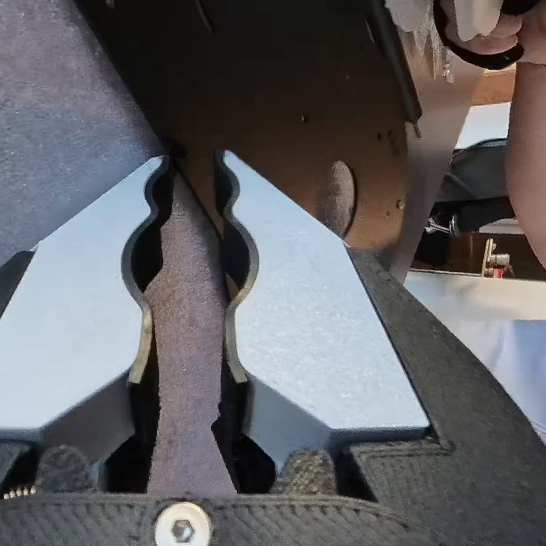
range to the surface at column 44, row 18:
100 mm
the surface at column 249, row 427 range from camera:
78 mm
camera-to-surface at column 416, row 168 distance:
472 mm
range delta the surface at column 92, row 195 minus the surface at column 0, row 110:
26 mm
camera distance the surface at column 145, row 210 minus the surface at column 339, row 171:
-136 mm
